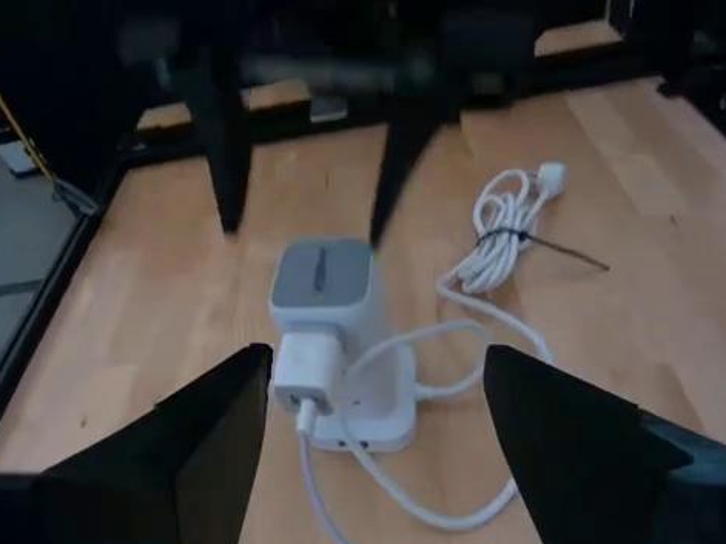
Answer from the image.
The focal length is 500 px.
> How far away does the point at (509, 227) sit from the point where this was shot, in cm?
45.7 cm.
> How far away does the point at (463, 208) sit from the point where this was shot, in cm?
53.4 cm.
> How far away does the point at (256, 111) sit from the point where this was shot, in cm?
72.5 cm.
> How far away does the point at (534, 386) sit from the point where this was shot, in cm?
8.6 cm.
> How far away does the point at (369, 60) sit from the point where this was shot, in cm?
22.7 cm.
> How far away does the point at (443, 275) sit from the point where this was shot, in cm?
47.3 cm.
